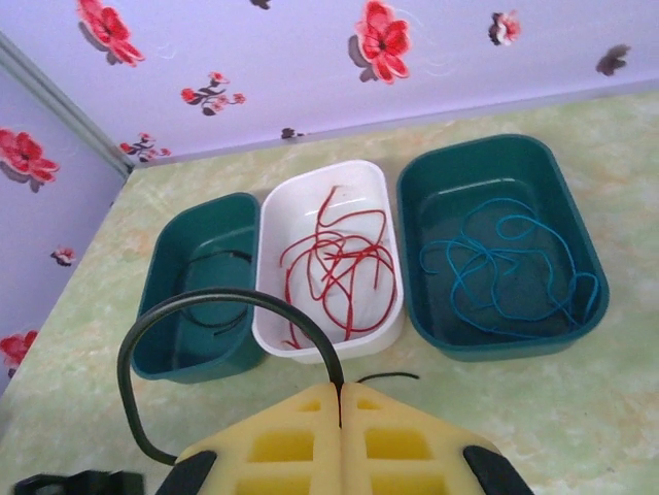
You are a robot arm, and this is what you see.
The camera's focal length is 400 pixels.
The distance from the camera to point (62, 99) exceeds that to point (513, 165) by 28 cm.
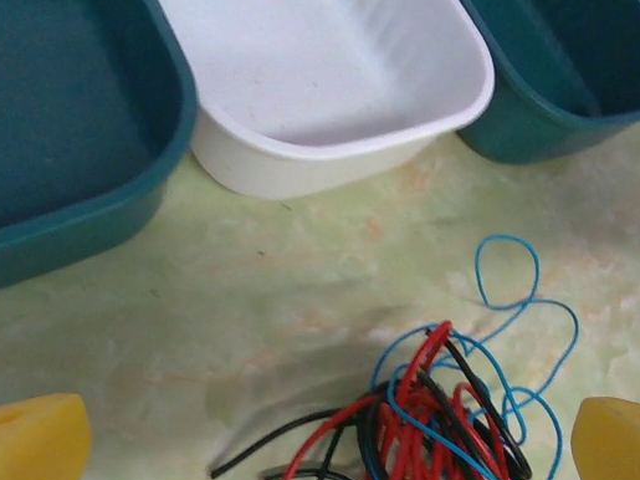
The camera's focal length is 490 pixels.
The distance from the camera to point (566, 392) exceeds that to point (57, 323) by 7 cm.
